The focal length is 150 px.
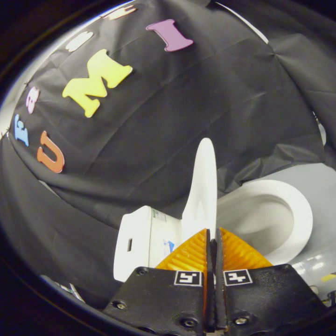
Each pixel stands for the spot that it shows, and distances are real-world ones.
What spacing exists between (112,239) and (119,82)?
134.6 cm

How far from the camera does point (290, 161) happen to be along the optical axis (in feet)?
2.470

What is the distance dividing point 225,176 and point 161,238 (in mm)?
753

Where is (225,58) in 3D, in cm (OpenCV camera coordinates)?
(22.6, -64.5, 51.6)

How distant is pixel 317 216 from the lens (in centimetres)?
40.9

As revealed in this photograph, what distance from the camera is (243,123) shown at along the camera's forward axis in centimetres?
78.2

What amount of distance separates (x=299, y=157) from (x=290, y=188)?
0.617m

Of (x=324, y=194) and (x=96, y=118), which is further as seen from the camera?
(x=96, y=118)

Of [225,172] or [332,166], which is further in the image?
[225,172]

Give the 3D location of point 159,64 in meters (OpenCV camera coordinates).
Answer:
(-0.096, -0.579, 0.576)

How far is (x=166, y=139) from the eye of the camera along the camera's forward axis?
2.844 feet

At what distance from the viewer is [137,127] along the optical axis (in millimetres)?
810

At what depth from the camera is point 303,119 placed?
54.5 centimetres

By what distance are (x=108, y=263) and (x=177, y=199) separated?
948 mm

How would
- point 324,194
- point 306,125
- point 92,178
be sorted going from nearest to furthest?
point 324,194 < point 306,125 < point 92,178

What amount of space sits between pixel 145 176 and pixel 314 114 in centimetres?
116.7

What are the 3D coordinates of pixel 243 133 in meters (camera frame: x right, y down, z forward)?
(0.456, -0.256, 0.829)

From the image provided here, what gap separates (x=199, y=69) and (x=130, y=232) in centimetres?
89.8

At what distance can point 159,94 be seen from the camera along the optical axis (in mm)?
690

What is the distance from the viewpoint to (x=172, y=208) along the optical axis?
4.260 feet

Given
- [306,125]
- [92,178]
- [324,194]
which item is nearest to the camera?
[324,194]

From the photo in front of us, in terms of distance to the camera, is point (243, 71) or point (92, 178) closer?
point (243, 71)

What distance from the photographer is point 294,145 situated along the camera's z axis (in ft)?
2.279
